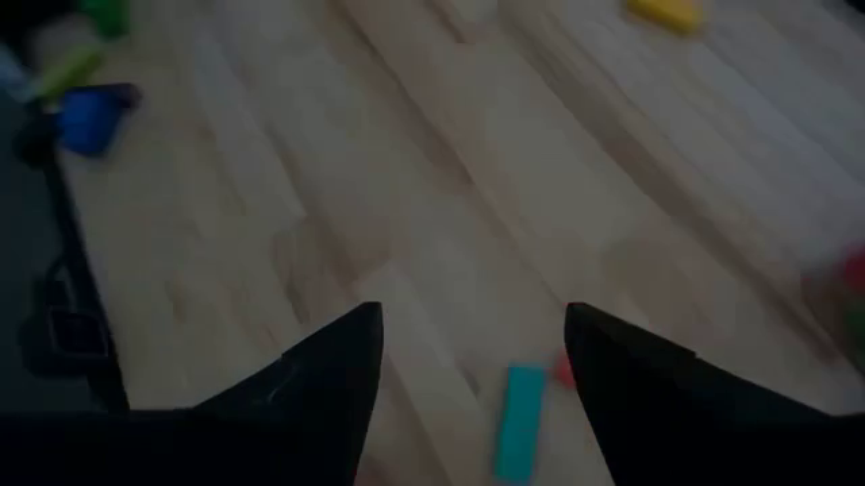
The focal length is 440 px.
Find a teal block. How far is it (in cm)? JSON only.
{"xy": [516, 421], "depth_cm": 30.1}
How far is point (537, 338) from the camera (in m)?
0.33
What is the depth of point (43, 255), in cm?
40.2
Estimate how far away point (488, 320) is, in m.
0.34
